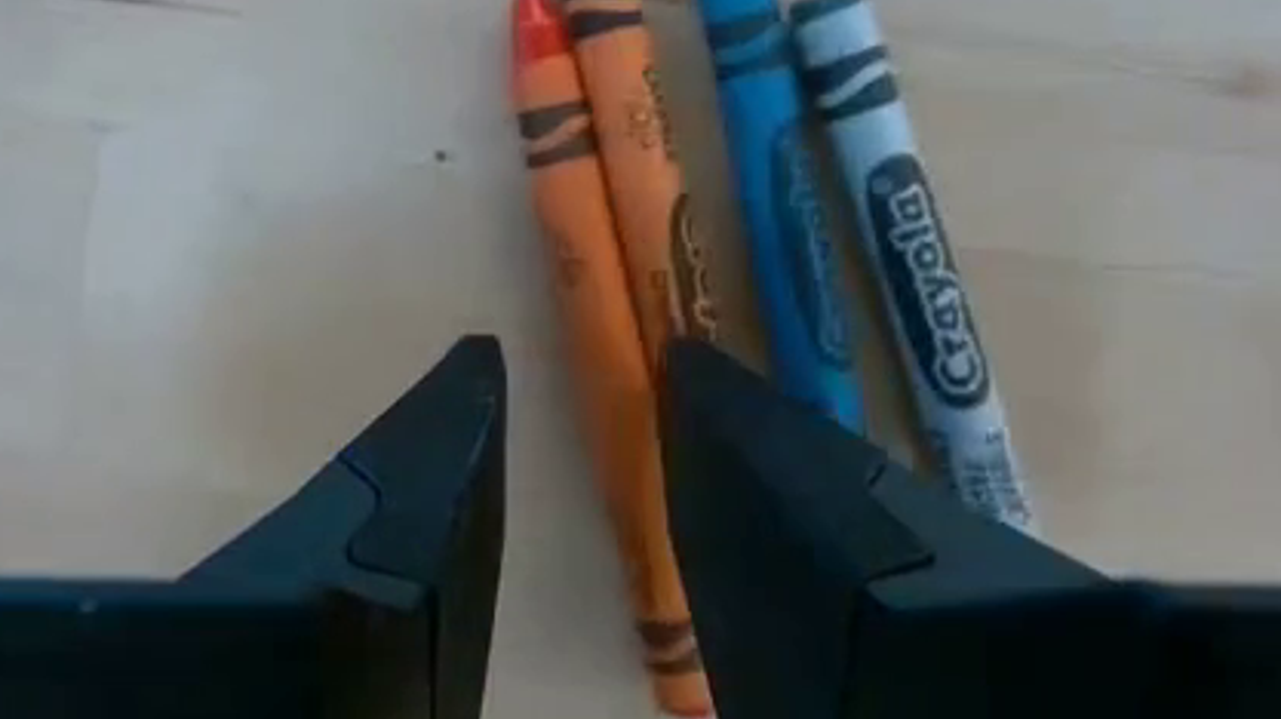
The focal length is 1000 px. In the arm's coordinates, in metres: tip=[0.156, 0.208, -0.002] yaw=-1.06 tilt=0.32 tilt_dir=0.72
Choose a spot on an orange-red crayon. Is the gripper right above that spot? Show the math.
Orange-red crayon: at (551, 115)
Where the gripper would land: (592, 382)
Offset right in the image ~ -0.004 m
Offset up in the image ~ 0.030 m
Image right, in the arm's axes = (cos(yaw), sin(yaw)) = (cos(-1.06), sin(-1.06)) = (0.489, -0.872)
Image up, in the arm's axes = (-sin(yaw), cos(yaw)) = (0.872, 0.489)
Move = offset right * image right + offset up * image up = -0.004 * (0.489, -0.872) + 0.030 * (0.872, 0.489) = (0.024, 0.018) m
Target = tip + move = (0.156, 0.208) + (0.024, 0.018) = (0.180, 0.226) m
Length of the move = sqrt(0.024**2 + 0.018**2) = 0.030 m
Lined up (within 0.02 m)? 0.030 >= 0.02, so no
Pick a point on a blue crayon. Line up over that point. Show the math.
Blue crayon: at (778, 179)
Where the gripper would land: (592, 382)
Offset right in the image ~ 0.021 m
Offset up in the image ~ 0.023 m
Image right, in the arm's axes = (cos(yaw), sin(yaw)) = (cos(-1.06), sin(-1.06)) = (0.489, -0.872)
Image up, in the arm's axes = (-sin(yaw), cos(yaw)) = (0.872, 0.489)
Move = offset right * image right + offset up * image up = 0.021 * (0.489, -0.872) + 0.023 * (0.872, 0.489) = (0.030, -0.007) m
Target = tip + move = (0.156, 0.208) + (0.030, -0.007) = (0.186, 0.201) m
Length of the move = sqrt(0.030**2 + (-0.007)**2) = 0.031 m
Already lined up (within 0.02 m)? 0.031 >= 0.02, so no
